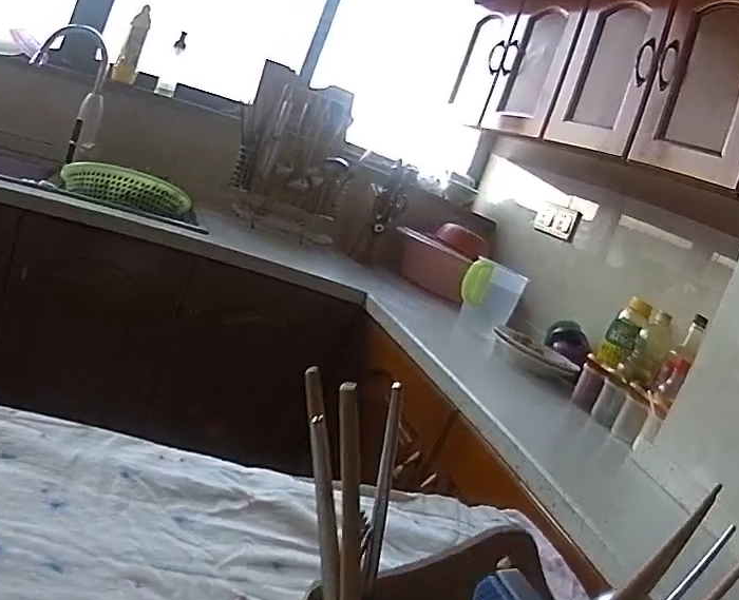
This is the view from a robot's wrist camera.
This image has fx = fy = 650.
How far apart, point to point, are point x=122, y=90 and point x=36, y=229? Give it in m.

0.61 meters

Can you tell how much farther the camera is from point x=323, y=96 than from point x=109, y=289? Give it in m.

0.40 meters

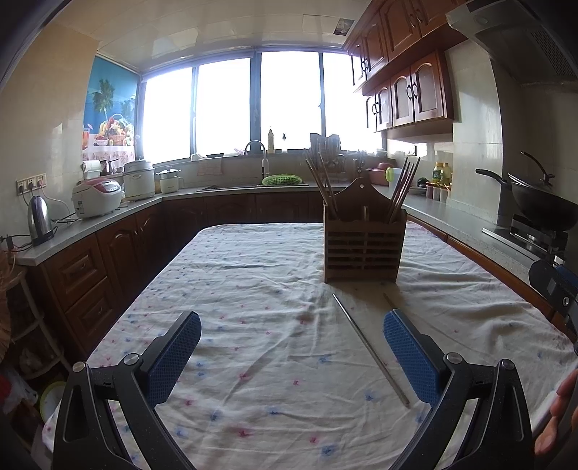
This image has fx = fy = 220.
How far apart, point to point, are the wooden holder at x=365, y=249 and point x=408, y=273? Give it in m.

0.13 meters

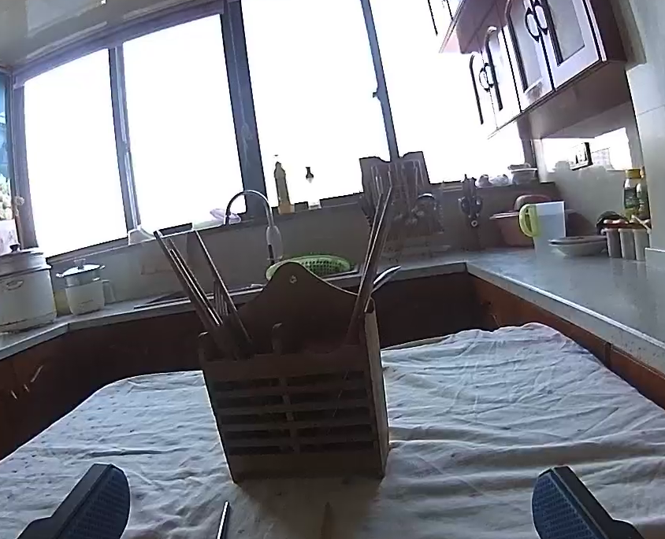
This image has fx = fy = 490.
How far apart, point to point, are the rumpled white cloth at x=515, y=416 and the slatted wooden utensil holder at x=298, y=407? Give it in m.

0.22 meters

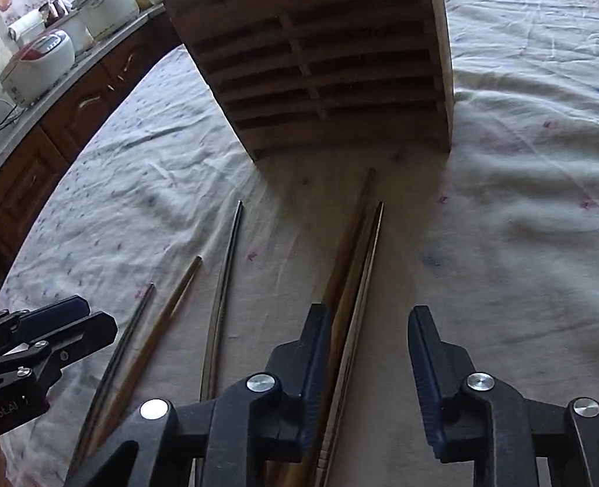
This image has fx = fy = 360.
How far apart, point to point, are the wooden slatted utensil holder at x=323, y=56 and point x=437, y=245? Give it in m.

0.11 meters

